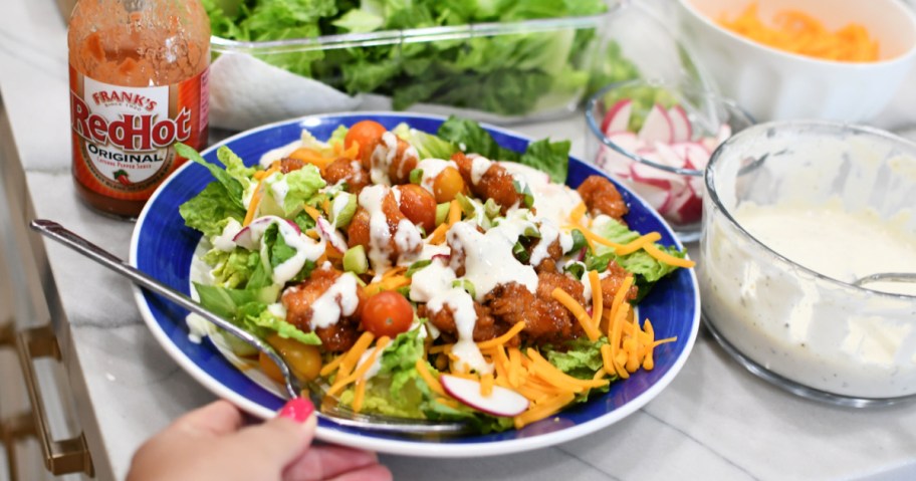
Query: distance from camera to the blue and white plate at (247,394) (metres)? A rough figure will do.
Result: 0.58 m
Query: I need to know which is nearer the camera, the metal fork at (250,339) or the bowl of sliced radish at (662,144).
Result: The metal fork
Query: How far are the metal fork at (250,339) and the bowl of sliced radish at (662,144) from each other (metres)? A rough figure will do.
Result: 0.29 m
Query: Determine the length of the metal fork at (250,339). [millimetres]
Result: 198 mm
